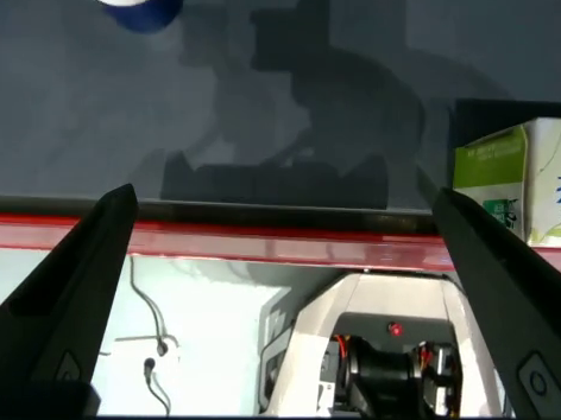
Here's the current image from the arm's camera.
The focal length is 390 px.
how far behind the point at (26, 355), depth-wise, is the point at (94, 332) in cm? 2.9 centimeters
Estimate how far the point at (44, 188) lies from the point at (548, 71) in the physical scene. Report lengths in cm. 24.2 centimeters
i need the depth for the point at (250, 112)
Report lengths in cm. 18.4 centimeters
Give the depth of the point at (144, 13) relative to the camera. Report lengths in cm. 17.4 centimeters
